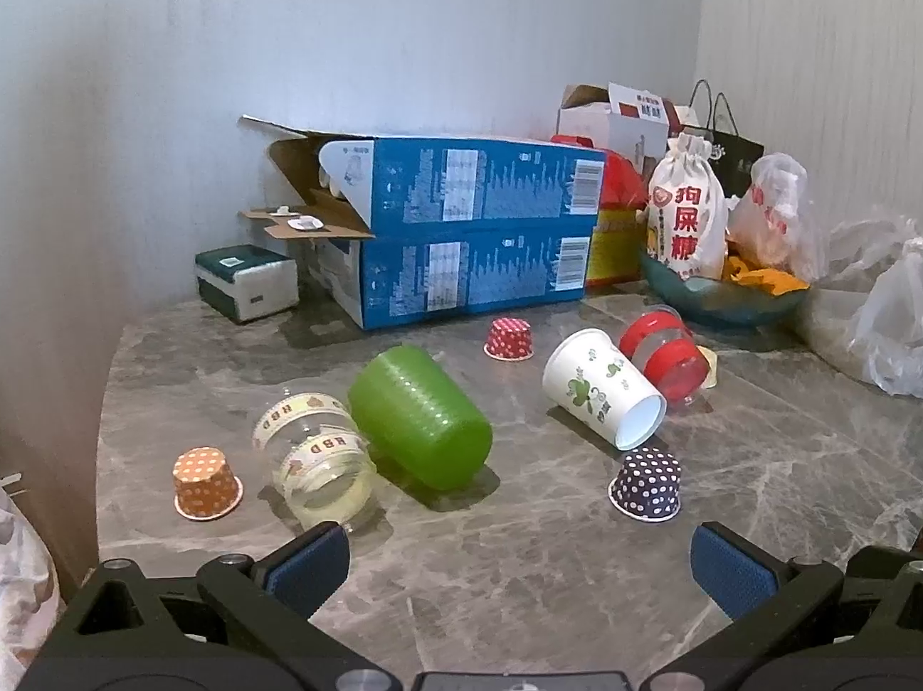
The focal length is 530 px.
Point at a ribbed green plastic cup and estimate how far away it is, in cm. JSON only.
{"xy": [405, 403], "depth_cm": 32.2}
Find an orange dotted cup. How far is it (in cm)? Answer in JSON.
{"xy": [208, 490], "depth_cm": 28.3}
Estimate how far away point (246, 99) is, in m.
0.540
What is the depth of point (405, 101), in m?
0.679
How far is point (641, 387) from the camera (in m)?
0.376
